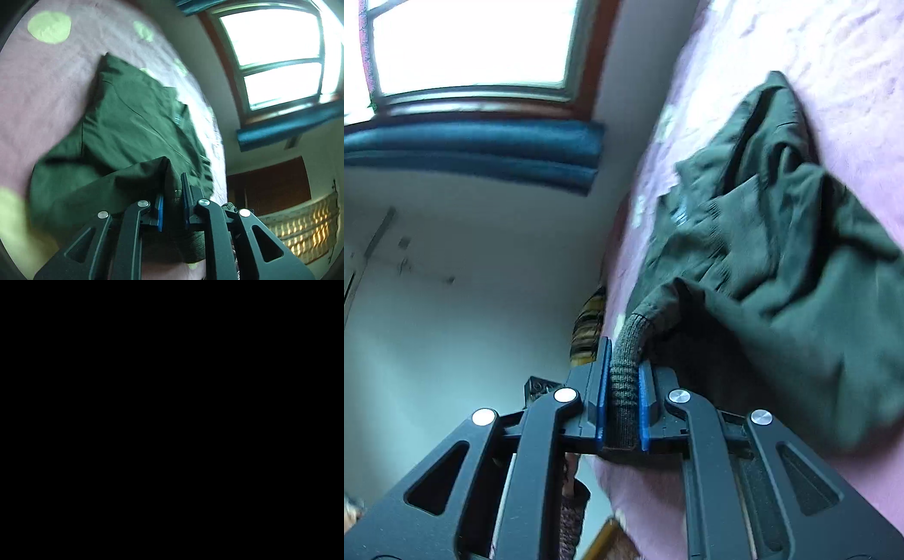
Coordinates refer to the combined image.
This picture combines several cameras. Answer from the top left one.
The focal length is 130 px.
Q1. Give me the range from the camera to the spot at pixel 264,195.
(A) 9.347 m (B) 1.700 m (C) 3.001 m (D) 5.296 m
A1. (B) 1.700 m

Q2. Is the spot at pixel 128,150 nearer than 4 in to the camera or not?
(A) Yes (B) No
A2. (B) No

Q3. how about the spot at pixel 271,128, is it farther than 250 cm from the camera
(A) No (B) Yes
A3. (A) No

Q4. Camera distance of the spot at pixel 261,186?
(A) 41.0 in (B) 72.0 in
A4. (B) 72.0 in

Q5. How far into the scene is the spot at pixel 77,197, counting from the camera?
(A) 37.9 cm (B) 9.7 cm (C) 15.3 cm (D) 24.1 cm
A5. (B) 9.7 cm

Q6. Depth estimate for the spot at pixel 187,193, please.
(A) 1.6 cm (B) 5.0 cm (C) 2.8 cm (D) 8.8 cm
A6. (D) 8.8 cm

